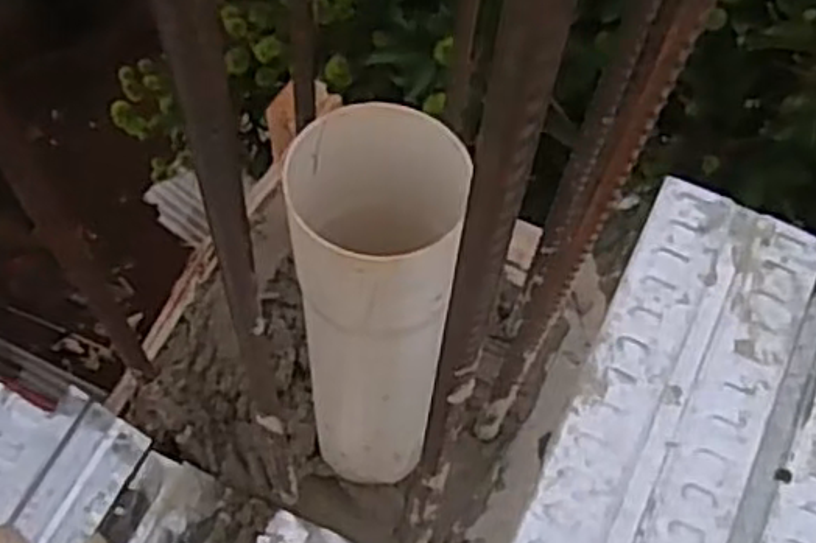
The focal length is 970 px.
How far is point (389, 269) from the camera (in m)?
0.49
